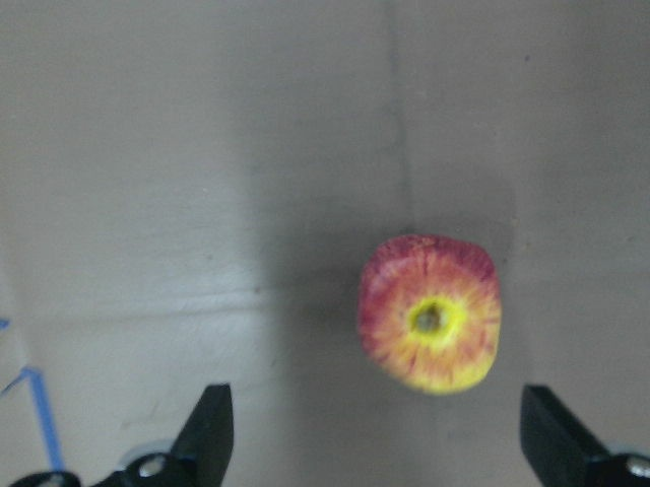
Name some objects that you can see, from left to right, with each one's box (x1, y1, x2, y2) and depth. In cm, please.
blue tape: [0, 366, 65, 470]; 25.3 cm
red and yellow apple: [358, 234, 502, 395]; 15.8 cm

